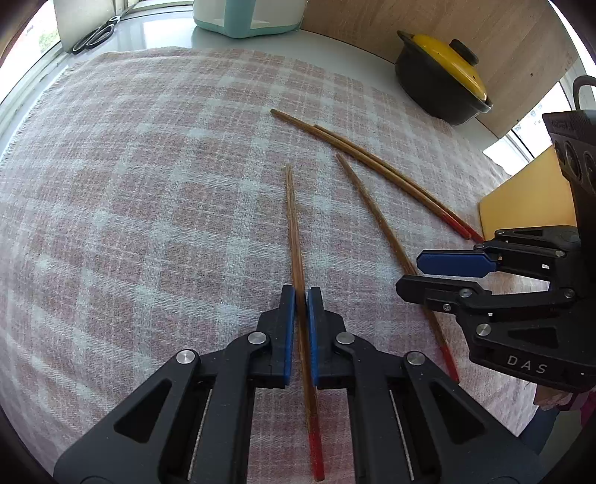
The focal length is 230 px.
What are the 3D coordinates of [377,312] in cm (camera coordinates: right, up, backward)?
(5.2, -5.1, -13.8)

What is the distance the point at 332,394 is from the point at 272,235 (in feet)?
0.343

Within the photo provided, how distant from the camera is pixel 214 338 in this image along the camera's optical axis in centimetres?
10.8

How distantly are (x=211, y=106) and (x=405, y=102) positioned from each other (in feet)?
0.796

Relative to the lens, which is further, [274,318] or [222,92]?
[222,92]

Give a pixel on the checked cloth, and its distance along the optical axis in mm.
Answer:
(149, 223), 117 mm

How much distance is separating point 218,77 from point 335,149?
13.3cm

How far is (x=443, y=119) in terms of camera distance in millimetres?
256

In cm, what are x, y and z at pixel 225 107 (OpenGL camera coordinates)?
(-5.9, 10.4, -16.0)

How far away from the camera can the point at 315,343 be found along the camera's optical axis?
0.080 meters

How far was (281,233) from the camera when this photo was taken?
138 millimetres

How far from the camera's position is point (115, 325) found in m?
0.092

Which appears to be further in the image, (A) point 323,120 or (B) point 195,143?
(A) point 323,120

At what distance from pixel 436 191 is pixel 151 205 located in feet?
0.791

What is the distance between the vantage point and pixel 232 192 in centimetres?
13.8

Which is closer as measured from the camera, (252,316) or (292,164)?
(252,316)

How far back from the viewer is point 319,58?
231 millimetres

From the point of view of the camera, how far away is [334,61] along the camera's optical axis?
238mm
